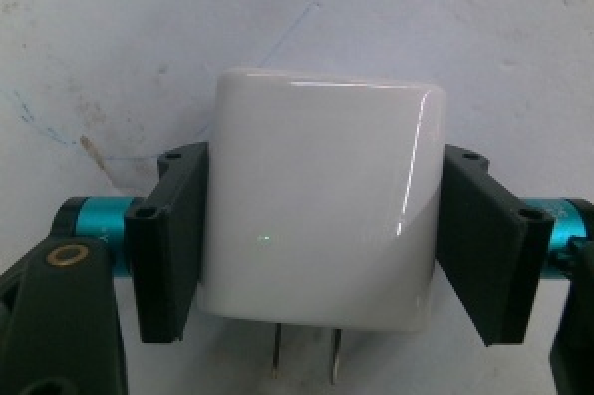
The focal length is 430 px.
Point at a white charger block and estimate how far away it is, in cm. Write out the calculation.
Location: (327, 142)
Edge pixels: (310, 324), (332, 79)
Span in pixels = sqrt((332 - 310)**2 + (324 - 79)**2) = 246 px
True span ~ 4.5 cm
Depth = focal length * true span / span in pixels = 430 * 4.5 / 246 = 7.9 cm
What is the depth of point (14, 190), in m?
0.11
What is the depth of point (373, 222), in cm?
7.9
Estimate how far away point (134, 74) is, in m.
0.11
